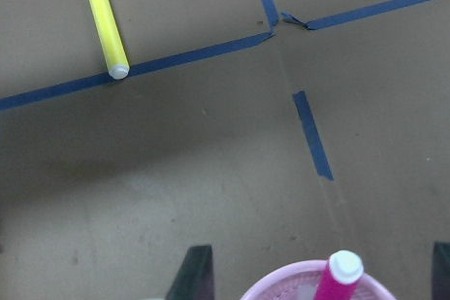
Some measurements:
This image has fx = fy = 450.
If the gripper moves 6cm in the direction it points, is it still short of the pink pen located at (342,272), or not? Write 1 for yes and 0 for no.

0

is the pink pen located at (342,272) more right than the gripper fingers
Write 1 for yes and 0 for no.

1

